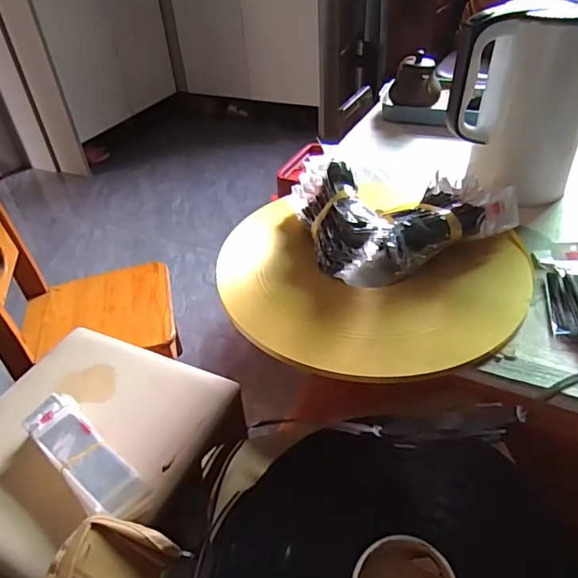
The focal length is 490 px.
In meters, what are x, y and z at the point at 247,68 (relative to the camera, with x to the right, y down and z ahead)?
(-0.200, -1.054, 2.304)

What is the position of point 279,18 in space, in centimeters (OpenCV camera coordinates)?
(-4.1, -117.4, 208.8)

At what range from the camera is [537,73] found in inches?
24.60

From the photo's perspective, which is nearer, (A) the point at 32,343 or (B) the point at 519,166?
(B) the point at 519,166

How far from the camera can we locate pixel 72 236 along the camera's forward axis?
5.830ft

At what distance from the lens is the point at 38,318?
1007 millimetres

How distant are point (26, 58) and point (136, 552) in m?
2.103

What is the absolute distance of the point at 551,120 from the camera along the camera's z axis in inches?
25.59

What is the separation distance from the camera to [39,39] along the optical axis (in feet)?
6.167

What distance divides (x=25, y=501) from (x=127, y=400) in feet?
0.567

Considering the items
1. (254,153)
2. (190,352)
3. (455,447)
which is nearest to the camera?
(455,447)

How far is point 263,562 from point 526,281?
41.3cm

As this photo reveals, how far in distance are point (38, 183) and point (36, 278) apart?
1.396 meters

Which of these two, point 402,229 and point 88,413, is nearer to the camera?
point 402,229

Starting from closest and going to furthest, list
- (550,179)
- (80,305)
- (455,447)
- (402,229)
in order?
(455,447) → (402,229) → (550,179) → (80,305)

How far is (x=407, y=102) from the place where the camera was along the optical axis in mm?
936

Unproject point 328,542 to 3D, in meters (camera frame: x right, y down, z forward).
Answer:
(0.032, 0.206, 0.399)

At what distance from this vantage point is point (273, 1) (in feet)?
6.768

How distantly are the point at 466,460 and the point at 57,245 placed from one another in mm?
1704

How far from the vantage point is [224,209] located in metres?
1.872

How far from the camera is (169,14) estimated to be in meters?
2.318

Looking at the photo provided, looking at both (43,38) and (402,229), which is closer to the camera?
(402,229)

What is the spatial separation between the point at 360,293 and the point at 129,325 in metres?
0.583
